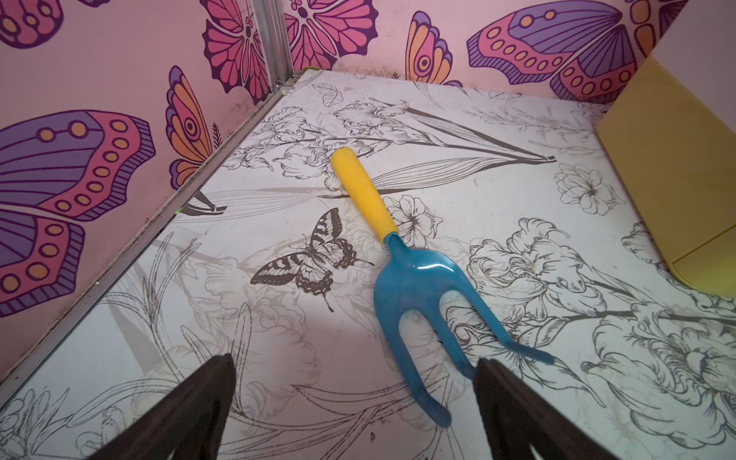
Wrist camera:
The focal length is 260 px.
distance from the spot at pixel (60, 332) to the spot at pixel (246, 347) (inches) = 5.3
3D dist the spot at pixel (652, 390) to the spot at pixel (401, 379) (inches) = 5.7
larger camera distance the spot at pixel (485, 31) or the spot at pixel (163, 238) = spot at pixel (485, 31)
